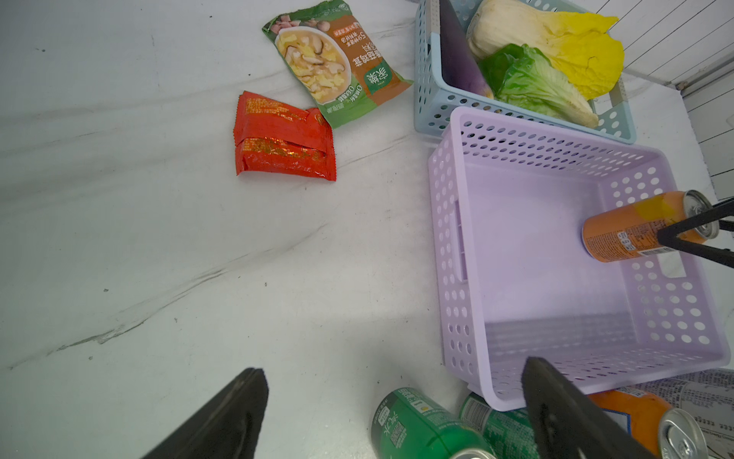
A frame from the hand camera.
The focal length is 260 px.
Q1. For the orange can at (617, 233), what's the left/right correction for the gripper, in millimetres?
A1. right by 303 millimetres

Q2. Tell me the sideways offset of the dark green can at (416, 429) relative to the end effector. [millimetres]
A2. right by 28 millimetres

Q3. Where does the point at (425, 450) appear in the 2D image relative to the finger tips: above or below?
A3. below

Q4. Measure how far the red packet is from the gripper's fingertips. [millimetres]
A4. approximately 230 millimetres

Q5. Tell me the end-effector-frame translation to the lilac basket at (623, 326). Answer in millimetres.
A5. right by 339 millimetres, down by 182 millimetres, forward by 197 millimetres

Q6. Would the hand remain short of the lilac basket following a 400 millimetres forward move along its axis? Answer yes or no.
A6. no

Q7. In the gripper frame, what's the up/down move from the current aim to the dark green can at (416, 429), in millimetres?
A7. down by 112 millimetres

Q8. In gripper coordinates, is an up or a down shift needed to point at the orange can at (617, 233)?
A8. down

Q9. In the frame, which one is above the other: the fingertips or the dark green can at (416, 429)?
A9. the fingertips

